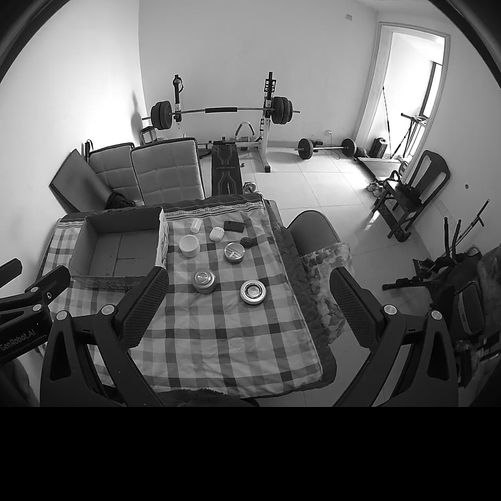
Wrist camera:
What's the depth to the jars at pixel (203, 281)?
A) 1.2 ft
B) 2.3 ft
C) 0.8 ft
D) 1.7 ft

D

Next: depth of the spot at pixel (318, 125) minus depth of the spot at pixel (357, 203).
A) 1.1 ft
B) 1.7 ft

B

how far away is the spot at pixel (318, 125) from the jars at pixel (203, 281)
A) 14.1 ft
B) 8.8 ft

B

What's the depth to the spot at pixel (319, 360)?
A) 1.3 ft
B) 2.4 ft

A

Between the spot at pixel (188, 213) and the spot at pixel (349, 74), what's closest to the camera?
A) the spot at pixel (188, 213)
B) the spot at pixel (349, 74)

A

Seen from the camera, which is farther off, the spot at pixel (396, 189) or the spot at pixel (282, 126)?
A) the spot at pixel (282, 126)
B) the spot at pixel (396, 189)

A

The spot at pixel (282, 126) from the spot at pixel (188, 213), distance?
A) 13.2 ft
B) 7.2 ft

B

